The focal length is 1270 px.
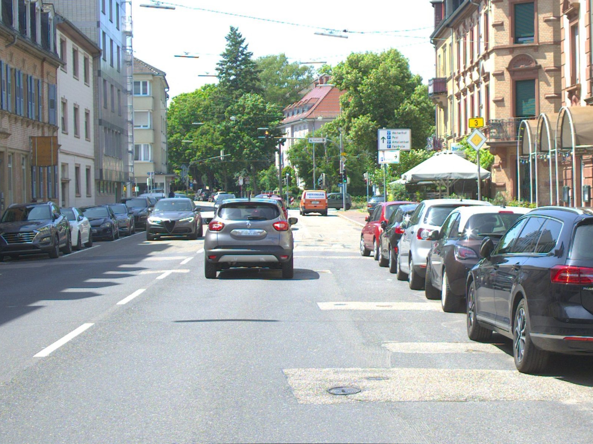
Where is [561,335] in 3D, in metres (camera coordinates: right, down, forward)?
(2.13, 0.90, 10.17)

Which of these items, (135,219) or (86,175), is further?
(86,175)

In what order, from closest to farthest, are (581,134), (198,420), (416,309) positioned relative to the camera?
(198,420), (416,309), (581,134)

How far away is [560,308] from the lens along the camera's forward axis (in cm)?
1030

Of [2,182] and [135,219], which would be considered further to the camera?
[135,219]

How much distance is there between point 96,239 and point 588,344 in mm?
34616

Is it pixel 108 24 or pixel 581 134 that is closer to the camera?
pixel 581 134

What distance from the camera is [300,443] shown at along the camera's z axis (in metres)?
8.09

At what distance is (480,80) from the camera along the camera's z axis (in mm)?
65668

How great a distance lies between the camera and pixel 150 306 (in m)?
18.3

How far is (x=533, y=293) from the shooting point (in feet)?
33.7

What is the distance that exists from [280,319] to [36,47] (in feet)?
125

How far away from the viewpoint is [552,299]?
33.6 ft

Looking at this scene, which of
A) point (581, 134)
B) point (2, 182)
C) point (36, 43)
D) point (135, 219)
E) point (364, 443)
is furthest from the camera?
point (135, 219)

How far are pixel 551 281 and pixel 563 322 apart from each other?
0.39 metres

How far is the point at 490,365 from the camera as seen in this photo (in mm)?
12016

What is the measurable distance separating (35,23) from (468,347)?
4169cm

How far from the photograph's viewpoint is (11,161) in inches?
1894

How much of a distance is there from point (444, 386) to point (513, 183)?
4637 centimetres

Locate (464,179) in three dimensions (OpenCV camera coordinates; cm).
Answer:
(757, -192, 5730)

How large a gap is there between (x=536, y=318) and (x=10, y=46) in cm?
3894

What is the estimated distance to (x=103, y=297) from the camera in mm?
20071

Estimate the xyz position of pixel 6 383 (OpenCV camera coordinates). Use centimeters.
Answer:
(-240, 133, 1051)
